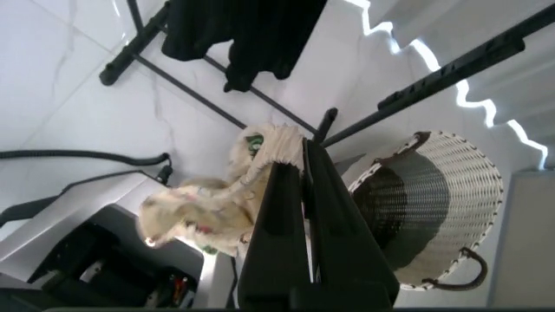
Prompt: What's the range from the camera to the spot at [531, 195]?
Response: About 1246 millimetres.

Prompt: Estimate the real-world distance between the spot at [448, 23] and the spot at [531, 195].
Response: My estimate is 853 millimetres.

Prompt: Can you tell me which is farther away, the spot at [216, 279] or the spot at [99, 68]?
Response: The spot at [99, 68] is deeper.

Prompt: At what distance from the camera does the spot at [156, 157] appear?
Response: About 918 millimetres from the camera.

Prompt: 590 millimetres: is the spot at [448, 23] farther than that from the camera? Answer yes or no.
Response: yes

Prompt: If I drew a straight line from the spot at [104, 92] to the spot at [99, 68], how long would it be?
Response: 82 millimetres

